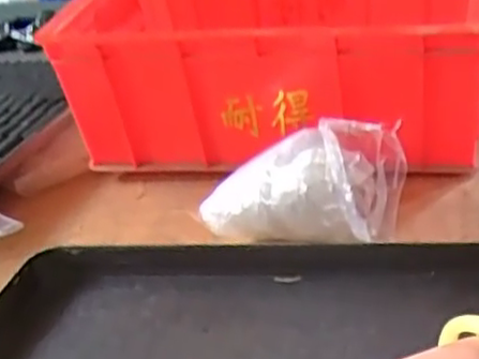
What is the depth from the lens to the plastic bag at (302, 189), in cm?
54.6
